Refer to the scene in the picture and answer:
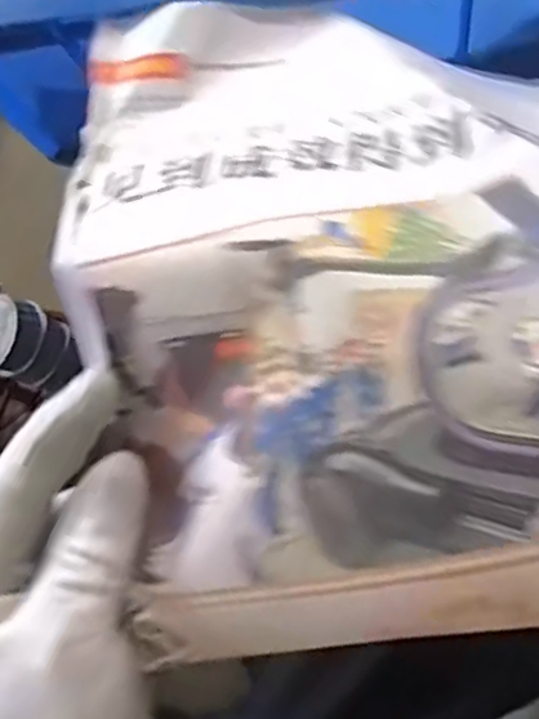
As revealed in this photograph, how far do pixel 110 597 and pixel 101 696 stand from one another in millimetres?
29

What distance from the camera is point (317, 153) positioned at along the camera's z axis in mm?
273

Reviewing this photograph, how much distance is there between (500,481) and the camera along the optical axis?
0.22 meters

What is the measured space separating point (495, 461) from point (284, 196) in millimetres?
111

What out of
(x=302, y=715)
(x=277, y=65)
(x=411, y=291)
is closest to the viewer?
(x=411, y=291)

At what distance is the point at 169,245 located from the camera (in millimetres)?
271

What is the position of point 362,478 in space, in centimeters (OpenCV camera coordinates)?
(2.8, 3.5, 24.0)

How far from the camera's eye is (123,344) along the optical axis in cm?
27.7

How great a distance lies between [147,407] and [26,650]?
0.262ft

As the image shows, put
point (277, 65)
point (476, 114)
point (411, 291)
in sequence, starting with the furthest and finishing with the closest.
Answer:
point (277, 65) → point (476, 114) → point (411, 291)

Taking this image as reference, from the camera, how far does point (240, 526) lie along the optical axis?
25.6cm

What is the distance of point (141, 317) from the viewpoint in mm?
272

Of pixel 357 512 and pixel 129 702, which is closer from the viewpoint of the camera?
pixel 357 512

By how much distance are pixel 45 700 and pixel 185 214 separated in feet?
0.51

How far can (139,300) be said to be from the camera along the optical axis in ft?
0.89

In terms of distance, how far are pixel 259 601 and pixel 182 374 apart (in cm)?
7.7

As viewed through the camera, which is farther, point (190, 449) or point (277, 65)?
point (277, 65)

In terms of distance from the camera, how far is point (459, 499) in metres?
0.23

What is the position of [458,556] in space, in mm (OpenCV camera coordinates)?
(55, 57, 233)

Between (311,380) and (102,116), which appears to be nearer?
(311,380)

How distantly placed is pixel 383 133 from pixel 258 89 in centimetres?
5.9

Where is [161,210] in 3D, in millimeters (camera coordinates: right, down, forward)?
(-38, -53, 279)

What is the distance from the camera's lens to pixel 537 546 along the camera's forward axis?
225 mm
